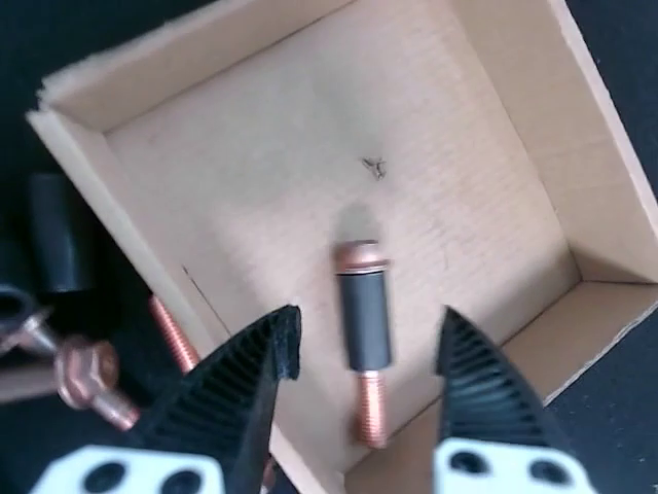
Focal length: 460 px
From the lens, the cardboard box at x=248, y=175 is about 16.5 centimetres away.
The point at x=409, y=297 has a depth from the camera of 18.6 centimetres.
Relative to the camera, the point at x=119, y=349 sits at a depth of 15.7 centimetres.
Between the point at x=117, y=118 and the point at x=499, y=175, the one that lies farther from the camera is the point at x=499, y=175.
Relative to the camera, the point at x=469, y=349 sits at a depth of 10.7 centimetres.
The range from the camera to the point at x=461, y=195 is 19.0 centimetres.
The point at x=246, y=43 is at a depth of 15.1 centimetres.
